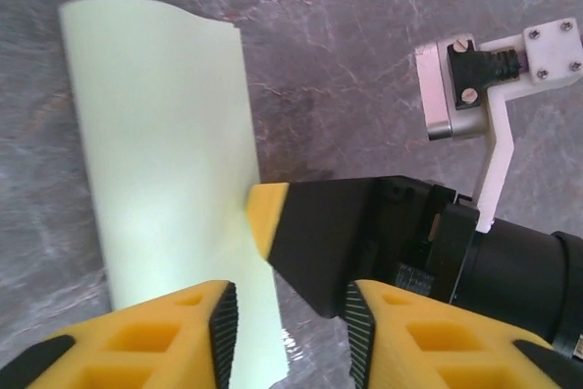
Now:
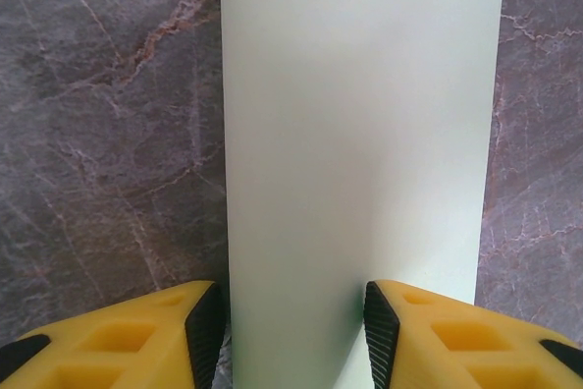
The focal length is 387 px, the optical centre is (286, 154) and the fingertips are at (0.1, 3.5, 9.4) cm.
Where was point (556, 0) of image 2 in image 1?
[290, 72]
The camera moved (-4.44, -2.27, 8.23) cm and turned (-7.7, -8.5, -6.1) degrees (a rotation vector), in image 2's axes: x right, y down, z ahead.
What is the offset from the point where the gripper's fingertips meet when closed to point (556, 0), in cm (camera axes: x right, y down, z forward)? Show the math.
Match in image 1: (290, 72)
Lens distortion: small
Without the rotation = (290, 72) rotated by (7.7, 8.5, 6.1) degrees = (361, 18)
Parallax in x = 361 - 556 = -195 px
Pixels from centre = 361 - 286 = 75 px
Depth = (focal length * move right - pixels from centre * move ahead) / parallax = (387 * (-4.44) - 75 * 8.23) / (-195) = (-1718.28 - 617.25) / (-195) = -2335.53 / (-195) = 12.0 cm
Right of the camera = (x - centre x) * depth / focal length = (556 - 286) * 12.0 / 387 = 8.4 cm
Down from the camera = (y - centre y) * depth / focal length = (0 - 154) * 12.0 / 387 = -4.8 cm
Offset = (right, down, depth) - fingertips = (8.4, -4.8, 12.0) - (0.1, 3.5, 9.4) = (8.3, -8.3, 2.6) cm
Is that point where the fingertips would close? no
